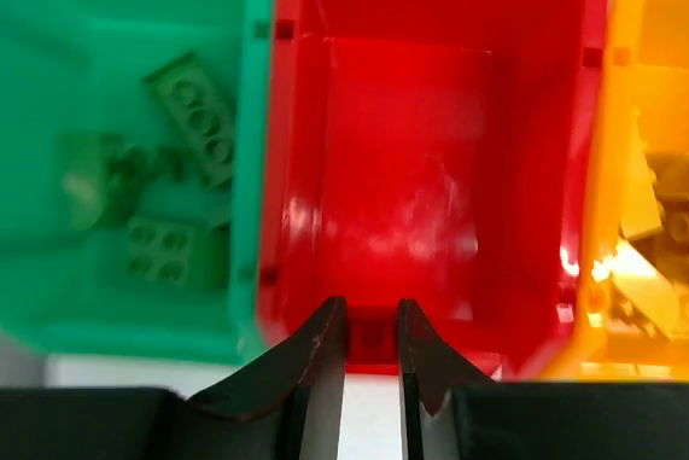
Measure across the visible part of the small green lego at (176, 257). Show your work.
True size ≈ 3.0 cm
Opposite edges: (172, 284), (183, 224)
Size in pixels = sqrt((183 - 172)^2 + (284 - 224)^2) = 61 px
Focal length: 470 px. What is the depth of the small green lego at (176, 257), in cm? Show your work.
Distance from the camera = focal length * true size / size in pixels = 470 * 3.0 / 61 = 23.1 cm
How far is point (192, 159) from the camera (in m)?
0.23
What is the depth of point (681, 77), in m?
0.24
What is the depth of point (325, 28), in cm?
21.9
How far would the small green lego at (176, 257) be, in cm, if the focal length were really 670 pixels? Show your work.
Distance from the camera = focal length * true size / size in pixels = 670 * 3.0 / 61 = 33.0 cm
